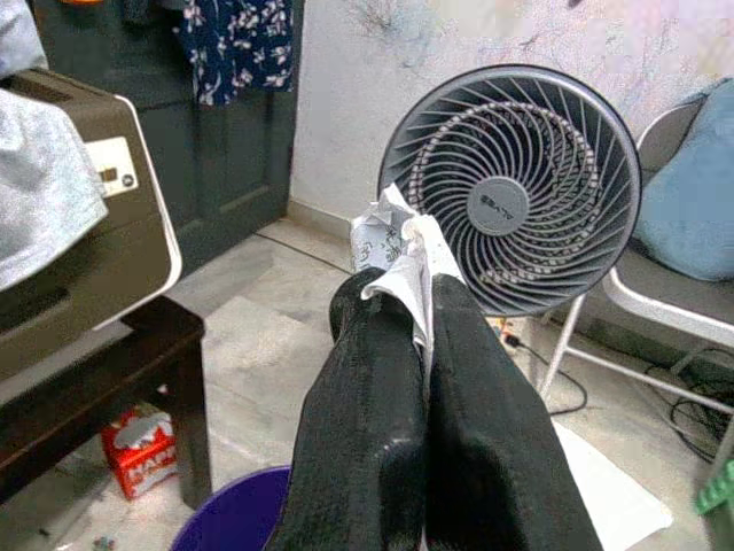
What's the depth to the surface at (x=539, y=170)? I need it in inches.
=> The surface at (x=539, y=170) sits 17.7 in from the camera.
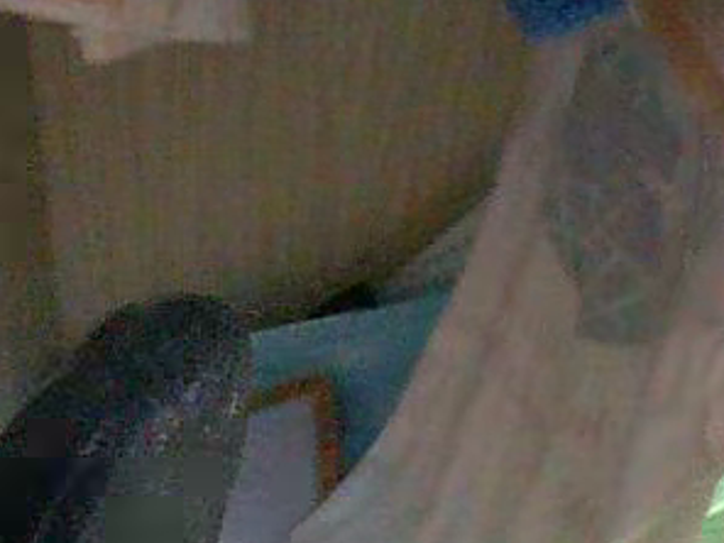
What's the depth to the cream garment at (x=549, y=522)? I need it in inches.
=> The cream garment at (x=549, y=522) sits 16.3 in from the camera.
